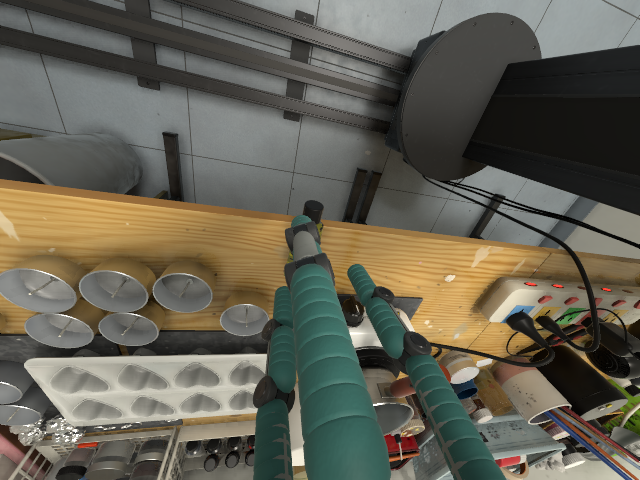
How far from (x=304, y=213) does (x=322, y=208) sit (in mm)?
18

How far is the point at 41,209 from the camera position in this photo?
197 millimetres

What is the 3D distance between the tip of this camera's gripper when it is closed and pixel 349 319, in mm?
123

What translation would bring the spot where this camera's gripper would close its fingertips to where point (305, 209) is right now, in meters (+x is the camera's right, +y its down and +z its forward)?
(-0.011, -0.054, 0.039)

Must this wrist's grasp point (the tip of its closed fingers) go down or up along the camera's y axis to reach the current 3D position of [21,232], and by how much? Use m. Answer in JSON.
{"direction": "up", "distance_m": 0.032}

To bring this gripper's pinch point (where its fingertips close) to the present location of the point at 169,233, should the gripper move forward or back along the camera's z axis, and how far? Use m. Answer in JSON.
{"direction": "forward", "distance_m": 0.052}

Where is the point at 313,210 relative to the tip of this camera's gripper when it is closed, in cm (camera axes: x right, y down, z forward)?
(-0.3, -5.3, 3.5)

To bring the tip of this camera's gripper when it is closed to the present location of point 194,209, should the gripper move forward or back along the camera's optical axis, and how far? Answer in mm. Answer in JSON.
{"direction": "forward", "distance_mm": 47}

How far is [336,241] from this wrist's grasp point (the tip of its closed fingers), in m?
0.09

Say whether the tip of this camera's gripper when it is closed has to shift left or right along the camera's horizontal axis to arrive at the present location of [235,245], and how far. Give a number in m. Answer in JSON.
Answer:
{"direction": "left", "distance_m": 0.089}

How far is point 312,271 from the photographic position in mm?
80

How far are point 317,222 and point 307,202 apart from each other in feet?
0.07

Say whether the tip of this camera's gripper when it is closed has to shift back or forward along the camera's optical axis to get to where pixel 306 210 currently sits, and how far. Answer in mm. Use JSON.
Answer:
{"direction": "forward", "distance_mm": 39}

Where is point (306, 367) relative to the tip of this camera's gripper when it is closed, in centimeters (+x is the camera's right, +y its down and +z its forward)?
(0.0, 0.5, -12.1)

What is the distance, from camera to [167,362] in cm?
28.7

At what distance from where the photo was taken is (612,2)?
803 mm

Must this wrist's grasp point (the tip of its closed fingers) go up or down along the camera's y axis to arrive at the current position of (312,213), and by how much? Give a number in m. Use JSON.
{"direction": "up", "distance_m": 0.050}

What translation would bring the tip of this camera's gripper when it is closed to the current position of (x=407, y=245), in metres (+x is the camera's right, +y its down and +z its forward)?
(0.111, -0.019, 0.107)

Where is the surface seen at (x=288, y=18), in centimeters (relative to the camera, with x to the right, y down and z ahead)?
(-9.4, -65.9, 67.3)

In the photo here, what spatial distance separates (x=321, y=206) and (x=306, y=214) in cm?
1.6
